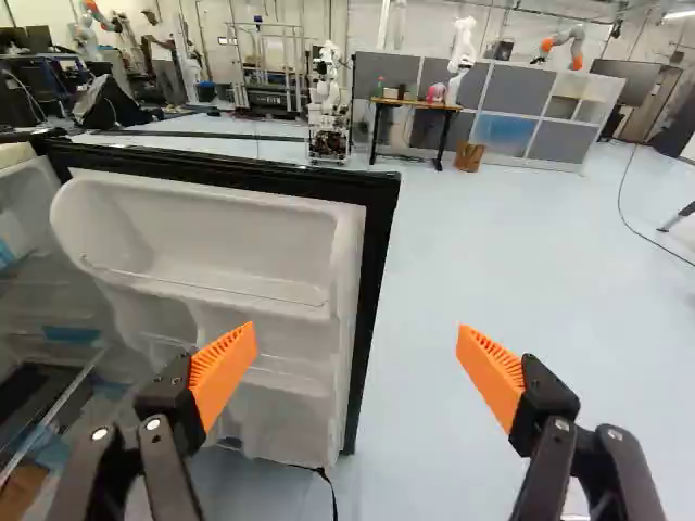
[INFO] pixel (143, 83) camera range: 5019 millimetres
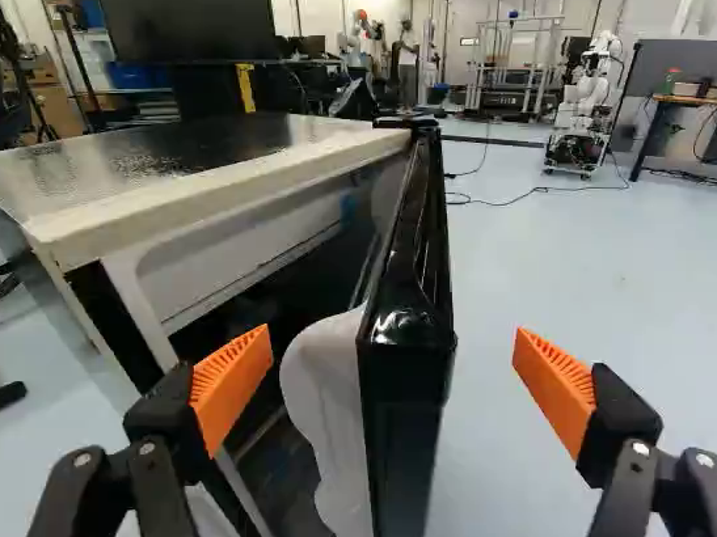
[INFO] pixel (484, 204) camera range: 2305 millimetres
